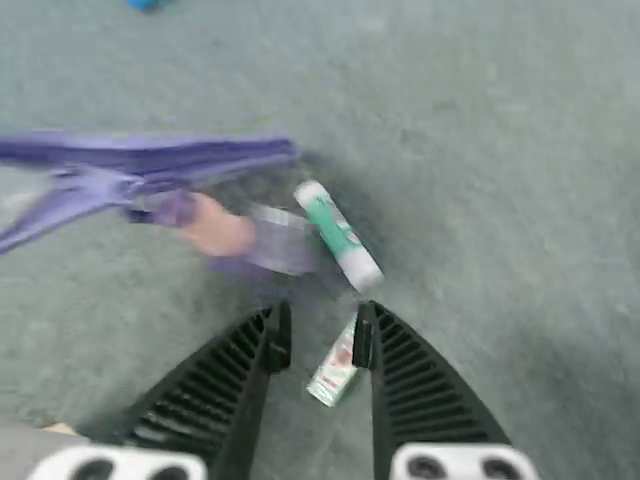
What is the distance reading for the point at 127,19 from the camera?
1.597ft

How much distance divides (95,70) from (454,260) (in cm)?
39.8

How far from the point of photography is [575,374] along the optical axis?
0.837 ft

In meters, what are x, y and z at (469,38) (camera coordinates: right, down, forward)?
(0.120, -0.175, 0.391)

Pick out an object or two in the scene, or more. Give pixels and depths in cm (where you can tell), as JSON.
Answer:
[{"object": "glue stick", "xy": [339, 235], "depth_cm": 29.9}, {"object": "pink zipper charm", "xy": [215, 230]}]

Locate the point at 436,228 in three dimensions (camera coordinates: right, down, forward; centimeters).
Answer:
(7.3, -0.8, 31.1)

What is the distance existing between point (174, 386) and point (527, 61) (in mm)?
381

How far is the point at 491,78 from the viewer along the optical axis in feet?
1.201

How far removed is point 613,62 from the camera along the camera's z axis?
1.163 feet

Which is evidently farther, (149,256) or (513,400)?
(149,256)

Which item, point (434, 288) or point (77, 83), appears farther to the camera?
point (77, 83)

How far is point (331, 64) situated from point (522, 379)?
29.8 centimetres

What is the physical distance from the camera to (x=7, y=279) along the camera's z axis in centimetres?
34.8

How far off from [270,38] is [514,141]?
0.815 ft

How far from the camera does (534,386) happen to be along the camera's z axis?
256mm

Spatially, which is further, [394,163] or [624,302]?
[394,163]

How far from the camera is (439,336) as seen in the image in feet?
0.908

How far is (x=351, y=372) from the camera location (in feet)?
0.837
